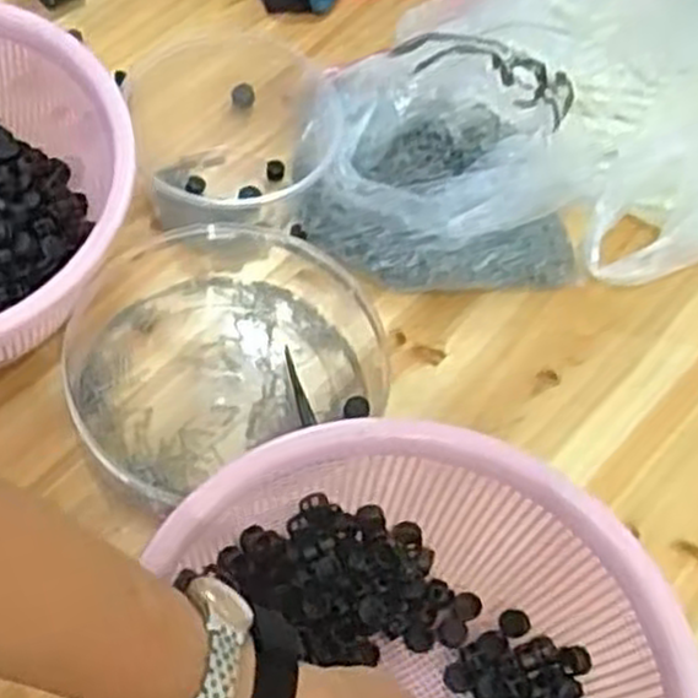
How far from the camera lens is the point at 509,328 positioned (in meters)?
0.681

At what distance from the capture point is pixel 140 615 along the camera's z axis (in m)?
0.336

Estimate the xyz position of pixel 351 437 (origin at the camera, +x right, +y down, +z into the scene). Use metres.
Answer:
(0.001, 0.048, 0.512)

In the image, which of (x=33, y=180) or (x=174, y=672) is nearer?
(x=174, y=672)

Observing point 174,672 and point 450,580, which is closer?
point 174,672

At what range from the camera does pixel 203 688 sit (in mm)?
346

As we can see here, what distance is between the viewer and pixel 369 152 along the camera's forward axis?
2.373ft

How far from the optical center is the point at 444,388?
65.0 cm

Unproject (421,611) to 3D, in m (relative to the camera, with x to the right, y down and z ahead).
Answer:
(0.042, 0.154, 0.552)

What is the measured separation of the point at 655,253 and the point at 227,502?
0.357m

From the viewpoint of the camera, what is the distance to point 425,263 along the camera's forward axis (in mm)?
670

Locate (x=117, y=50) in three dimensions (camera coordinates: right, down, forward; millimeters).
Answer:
(-190, -239, 790)

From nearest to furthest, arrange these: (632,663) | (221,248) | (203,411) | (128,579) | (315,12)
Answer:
1. (128,579)
2. (632,663)
3. (203,411)
4. (221,248)
5. (315,12)

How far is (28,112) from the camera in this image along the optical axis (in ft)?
2.474

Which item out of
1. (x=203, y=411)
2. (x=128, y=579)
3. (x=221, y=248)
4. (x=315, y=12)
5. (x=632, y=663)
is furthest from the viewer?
(x=315, y=12)

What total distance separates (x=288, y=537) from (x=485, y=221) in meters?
0.255

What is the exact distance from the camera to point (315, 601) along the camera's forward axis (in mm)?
532

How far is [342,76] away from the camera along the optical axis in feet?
2.372

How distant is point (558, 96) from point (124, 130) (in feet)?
0.985

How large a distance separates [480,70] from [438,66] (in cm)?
3.7

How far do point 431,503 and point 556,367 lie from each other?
15.8cm

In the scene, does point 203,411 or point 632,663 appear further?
point 203,411

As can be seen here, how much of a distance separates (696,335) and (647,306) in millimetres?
38
